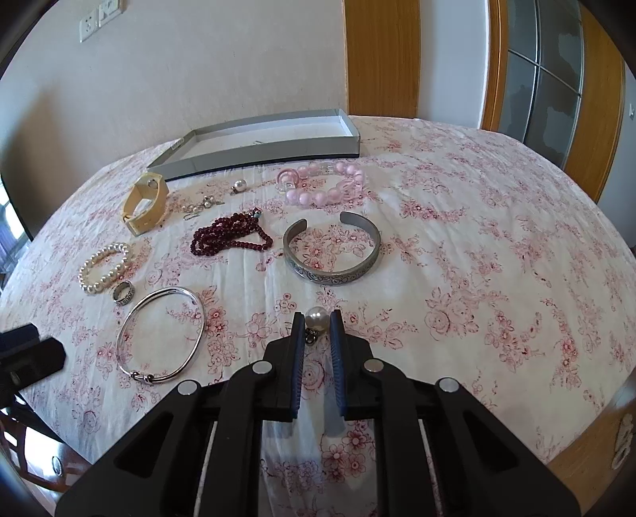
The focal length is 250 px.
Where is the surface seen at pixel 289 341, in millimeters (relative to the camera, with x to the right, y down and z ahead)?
(-11, 33, 94)

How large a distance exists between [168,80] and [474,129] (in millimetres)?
736

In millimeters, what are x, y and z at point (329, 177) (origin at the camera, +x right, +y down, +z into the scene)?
(13, -85, 249)

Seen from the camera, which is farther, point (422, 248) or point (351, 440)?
point (422, 248)

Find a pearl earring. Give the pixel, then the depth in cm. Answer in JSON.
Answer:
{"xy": [317, 318], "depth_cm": 13.0}

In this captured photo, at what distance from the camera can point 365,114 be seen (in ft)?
1.545

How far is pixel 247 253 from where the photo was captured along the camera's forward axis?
0.568ft

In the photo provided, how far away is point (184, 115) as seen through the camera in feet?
1.480

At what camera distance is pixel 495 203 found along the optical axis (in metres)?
0.208

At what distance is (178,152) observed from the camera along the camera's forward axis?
13.81 inches

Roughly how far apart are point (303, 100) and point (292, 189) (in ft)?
1.238

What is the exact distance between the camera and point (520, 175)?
27.0cm

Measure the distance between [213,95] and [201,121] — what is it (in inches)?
2.84

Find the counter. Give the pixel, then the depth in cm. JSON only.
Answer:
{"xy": [457, 223], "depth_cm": 18.7}

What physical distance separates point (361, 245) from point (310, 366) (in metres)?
0.093

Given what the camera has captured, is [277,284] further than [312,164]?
No

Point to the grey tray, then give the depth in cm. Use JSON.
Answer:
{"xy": [254, 153], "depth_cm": 27.2}

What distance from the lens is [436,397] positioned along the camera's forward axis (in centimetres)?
6.2

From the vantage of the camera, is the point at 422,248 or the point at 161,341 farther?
the point at 422,248

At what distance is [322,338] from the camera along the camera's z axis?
0.125m
